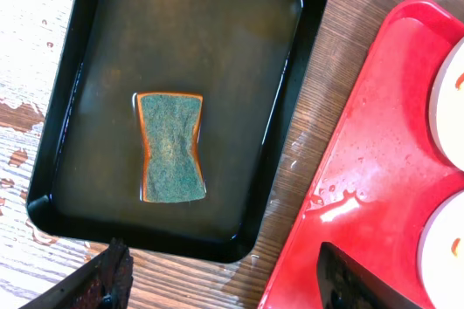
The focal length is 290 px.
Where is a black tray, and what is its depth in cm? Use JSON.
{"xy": [220, 49], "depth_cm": 26.0}
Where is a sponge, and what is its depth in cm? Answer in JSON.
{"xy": [169, 110], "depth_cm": 22.9}
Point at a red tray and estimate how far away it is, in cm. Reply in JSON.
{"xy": [385, 178], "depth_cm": 32.6}
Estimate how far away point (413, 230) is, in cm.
34.6
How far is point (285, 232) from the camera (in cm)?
30.5
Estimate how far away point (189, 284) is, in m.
0.285
